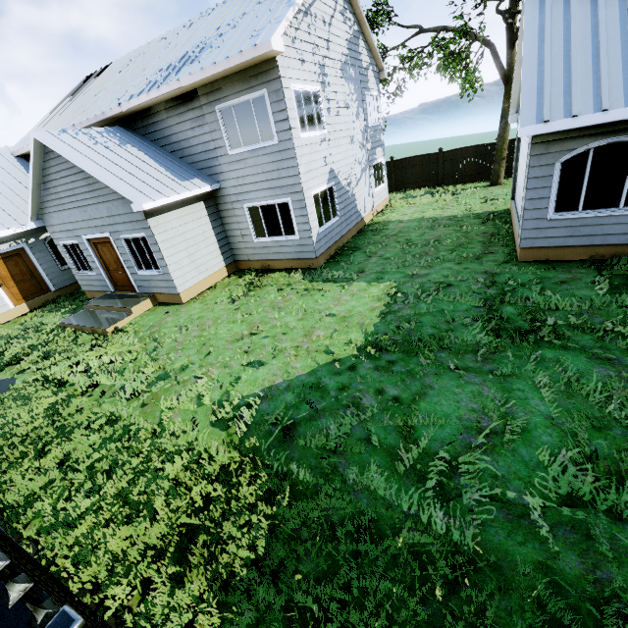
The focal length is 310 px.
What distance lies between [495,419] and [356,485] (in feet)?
7.15

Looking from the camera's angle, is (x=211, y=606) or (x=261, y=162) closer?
(x=211, y=606)

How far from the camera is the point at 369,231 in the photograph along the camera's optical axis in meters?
14.4

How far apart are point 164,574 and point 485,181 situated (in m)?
22.6

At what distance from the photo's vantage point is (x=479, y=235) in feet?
36.4

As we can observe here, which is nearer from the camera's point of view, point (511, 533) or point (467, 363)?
point (511, 533)

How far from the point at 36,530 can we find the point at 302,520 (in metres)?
4.13

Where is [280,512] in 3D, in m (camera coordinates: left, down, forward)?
(0.44, 2.60, 4.11)

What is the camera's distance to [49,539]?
4.43 m

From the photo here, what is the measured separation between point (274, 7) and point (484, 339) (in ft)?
35.7

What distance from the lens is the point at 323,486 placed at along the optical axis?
4.20m

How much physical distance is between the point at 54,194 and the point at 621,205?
54.3ft

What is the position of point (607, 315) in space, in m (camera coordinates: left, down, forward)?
(-5.62, 0.03, 6.00)

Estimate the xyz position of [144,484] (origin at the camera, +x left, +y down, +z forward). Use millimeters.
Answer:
(2571, 2586, 4770)

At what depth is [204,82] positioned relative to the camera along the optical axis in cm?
949

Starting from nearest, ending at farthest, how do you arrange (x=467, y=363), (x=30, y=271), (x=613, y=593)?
(x=613, y=593) < (x=467, y=363) < (x=30, y=271)

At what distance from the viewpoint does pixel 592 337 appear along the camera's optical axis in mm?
5574

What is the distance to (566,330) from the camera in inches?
231

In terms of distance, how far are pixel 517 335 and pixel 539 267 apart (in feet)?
11.8

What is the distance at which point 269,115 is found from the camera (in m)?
9.32

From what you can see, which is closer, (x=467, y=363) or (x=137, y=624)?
(x=137, y=624)

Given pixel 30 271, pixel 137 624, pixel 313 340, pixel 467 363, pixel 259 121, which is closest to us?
pixel 137 624

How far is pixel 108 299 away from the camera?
1184 centimetres
